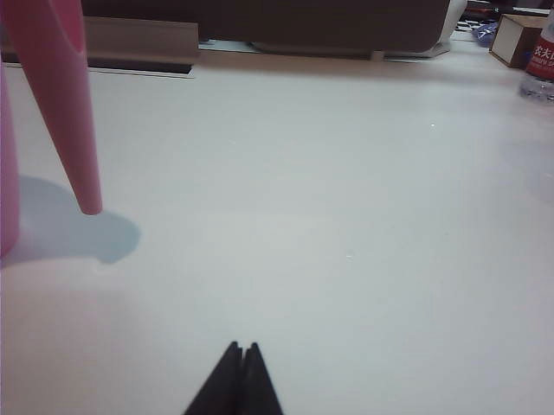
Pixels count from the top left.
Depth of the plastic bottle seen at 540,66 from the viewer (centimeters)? 58.8 centimeters
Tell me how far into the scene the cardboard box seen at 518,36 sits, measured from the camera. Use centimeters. 73.1 centimeters
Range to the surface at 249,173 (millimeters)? 400 millimeters
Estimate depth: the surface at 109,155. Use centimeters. 41.2 centimeters
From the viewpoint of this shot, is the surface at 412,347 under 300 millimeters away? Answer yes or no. yes
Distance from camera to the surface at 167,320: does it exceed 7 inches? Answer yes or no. yes
